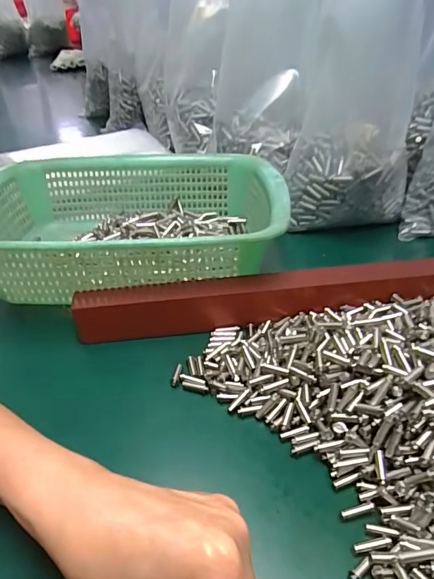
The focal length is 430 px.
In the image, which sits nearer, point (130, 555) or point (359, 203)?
point (130, 555)

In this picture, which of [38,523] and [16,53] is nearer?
[38,523]

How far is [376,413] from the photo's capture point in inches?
9.90

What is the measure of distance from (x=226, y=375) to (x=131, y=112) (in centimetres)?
67.5

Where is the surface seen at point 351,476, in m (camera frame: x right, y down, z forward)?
(0.083, 0.116, 0.244)

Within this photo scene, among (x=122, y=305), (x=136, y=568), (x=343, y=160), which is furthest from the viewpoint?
(x=343, y=160)

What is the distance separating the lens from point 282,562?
0.210m

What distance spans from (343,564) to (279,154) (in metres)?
0.471

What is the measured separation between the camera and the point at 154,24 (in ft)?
2.683

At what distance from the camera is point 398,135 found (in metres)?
0.501

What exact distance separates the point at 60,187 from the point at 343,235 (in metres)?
0.333

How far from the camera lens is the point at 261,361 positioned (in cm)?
31.3

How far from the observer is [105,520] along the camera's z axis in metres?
0.156

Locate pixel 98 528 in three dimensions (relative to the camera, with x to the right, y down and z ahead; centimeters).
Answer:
(-4.8, 9.6, 15.3)

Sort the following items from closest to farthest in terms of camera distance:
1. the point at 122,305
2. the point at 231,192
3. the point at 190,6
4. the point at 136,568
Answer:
the point at 136,568
the point at 122,305
the point at 231,192
the point at 190,6

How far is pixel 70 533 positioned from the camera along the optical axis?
15.3cm

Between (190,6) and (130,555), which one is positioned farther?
(190,6)

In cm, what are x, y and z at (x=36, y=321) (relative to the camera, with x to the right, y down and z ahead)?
(-16.9, 3.4, 39.9)

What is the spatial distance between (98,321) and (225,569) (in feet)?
0.829

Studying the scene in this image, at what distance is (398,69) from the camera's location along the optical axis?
53.9 cm

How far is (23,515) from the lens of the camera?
6.50 inches

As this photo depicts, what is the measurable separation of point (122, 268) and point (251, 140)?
0.268 meters

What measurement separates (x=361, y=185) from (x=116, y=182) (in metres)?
0.273
